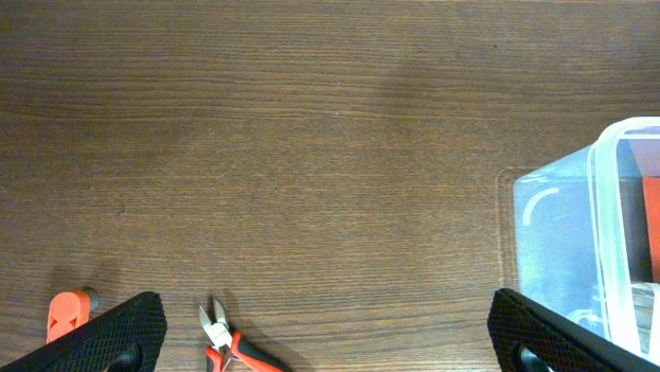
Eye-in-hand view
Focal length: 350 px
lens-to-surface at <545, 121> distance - 10.6 in
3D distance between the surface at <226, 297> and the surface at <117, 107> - 6.5 in
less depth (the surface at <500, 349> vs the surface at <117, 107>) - The surface at <500, 349>
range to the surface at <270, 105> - 10.4 in
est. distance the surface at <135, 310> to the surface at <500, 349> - 3.7 in
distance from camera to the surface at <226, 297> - 9.4 in
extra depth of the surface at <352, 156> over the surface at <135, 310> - 7.0 in
